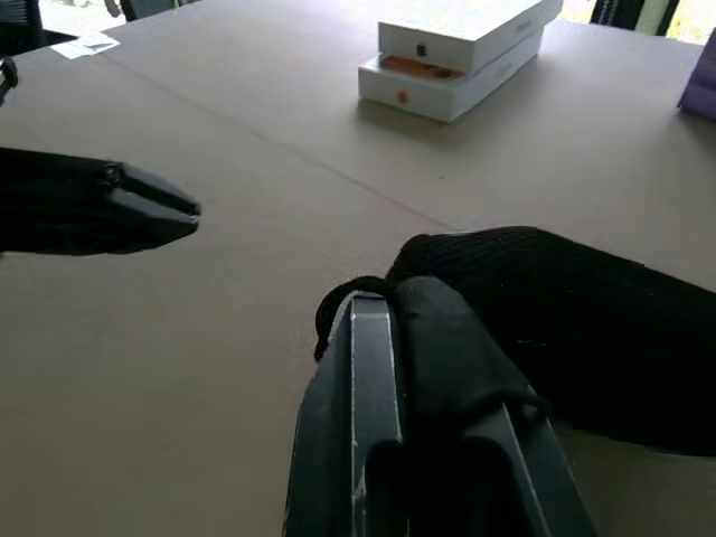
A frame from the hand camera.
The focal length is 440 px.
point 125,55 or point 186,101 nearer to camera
Point 186,101

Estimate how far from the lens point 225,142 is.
35.3 cm

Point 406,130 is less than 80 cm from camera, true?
Yes

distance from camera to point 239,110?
39.1 cm

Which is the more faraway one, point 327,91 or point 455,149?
Point 327,91

